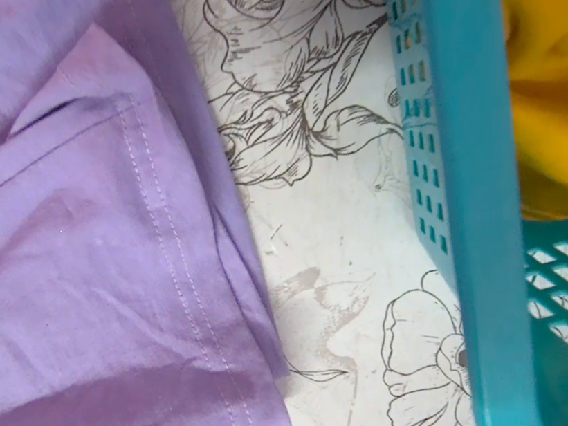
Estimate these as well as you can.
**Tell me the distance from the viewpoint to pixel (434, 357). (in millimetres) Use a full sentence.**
From where the picture was taken, pixel (434, 357) is about 232mm away.

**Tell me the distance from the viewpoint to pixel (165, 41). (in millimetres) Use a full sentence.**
From where the picture was taken, pixel (165, 41) is about 185mm away.

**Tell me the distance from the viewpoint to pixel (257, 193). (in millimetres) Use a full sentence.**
From where the picture was taken, pixel (257, 193) is about 203mm away.

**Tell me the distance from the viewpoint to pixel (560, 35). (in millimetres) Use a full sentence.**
From where the picture was taken, pixel (560, 35) is about 152mm away.

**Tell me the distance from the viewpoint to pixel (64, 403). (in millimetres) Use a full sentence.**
From where the picture was taken, pixel (64, 403) is about 188mm away.

